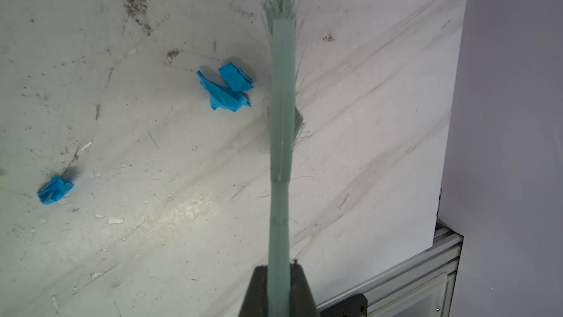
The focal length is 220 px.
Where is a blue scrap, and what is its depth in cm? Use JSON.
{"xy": [59, 185], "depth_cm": 15.4}
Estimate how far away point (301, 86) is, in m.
0.210
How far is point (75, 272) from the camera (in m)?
0.175
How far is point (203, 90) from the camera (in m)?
0.179
